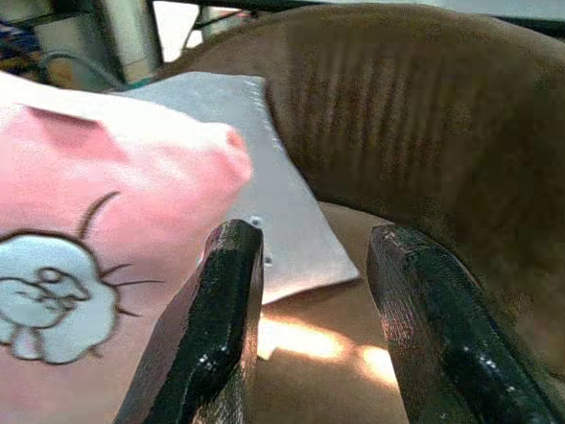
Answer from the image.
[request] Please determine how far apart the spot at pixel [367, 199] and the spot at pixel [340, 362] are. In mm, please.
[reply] about 363mm
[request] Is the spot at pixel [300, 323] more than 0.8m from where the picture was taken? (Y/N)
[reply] N
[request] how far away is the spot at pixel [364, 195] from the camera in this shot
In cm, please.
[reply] about 77.8cm
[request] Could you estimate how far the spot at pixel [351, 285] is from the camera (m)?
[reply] about 0.609m
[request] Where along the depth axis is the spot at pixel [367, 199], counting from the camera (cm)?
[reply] about 77.8cm
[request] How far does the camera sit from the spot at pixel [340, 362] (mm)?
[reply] about 507mm
